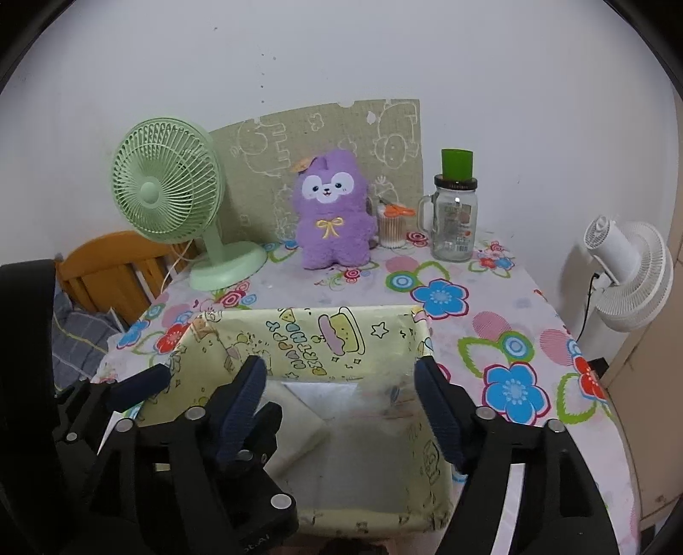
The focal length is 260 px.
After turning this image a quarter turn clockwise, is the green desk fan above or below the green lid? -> above
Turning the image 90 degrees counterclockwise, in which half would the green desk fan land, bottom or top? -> bottom
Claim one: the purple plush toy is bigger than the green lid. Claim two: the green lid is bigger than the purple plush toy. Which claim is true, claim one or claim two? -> claim one
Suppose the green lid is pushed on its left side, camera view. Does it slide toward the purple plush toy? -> no
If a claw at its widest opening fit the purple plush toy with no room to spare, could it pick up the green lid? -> yes
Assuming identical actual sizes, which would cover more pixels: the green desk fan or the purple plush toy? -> the green desk fan
